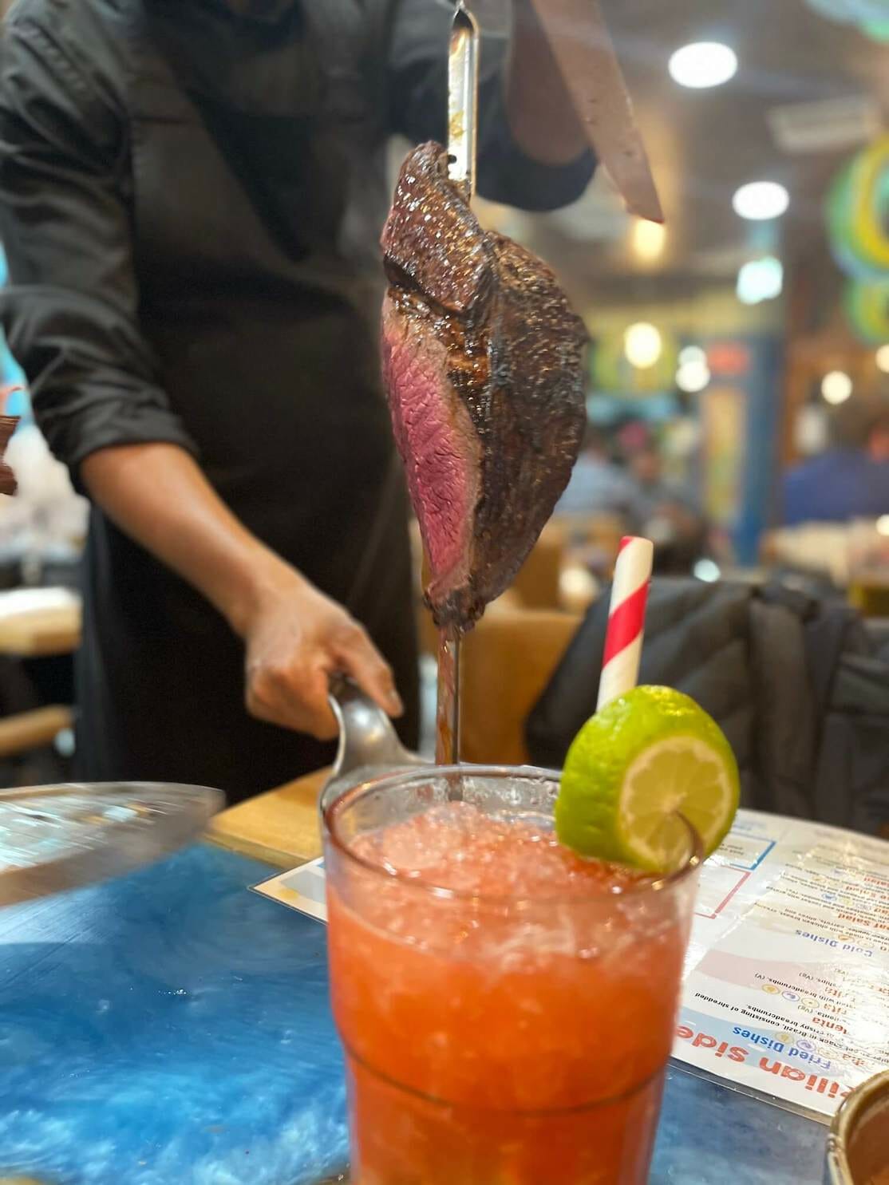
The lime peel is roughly 45 mm across.
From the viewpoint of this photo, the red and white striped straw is 371 mm away.
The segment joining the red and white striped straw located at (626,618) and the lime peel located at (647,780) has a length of 57 mm.
